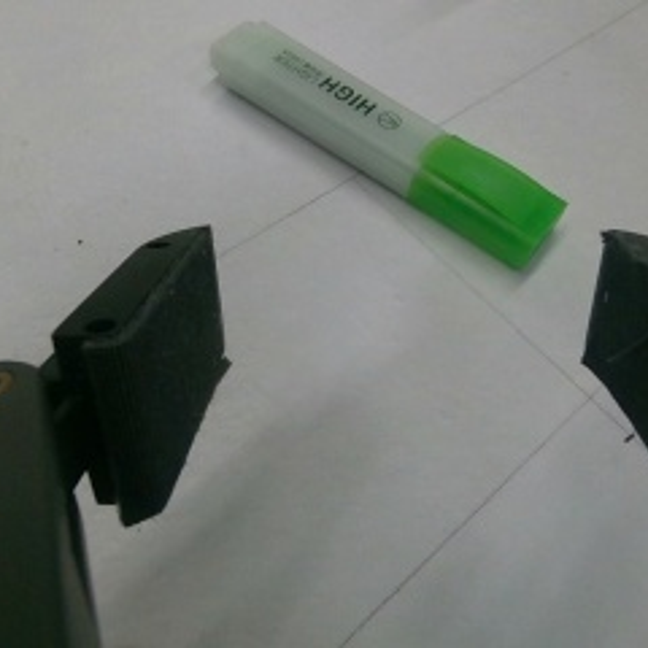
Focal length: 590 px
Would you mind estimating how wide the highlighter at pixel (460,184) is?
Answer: 23 mm.
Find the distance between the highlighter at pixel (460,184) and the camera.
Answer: 161 mm.
